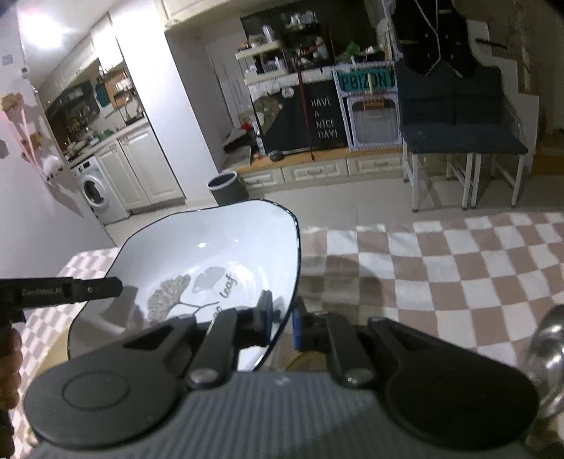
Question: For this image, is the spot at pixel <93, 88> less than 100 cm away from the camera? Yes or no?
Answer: no

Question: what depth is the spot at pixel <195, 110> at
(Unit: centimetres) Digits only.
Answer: 173.0

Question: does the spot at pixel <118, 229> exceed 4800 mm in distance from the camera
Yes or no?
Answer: no

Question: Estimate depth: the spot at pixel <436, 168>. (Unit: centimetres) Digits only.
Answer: 162.4

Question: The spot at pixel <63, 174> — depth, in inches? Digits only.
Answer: 33.0

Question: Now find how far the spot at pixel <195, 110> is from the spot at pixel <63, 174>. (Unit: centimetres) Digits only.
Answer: 116.5

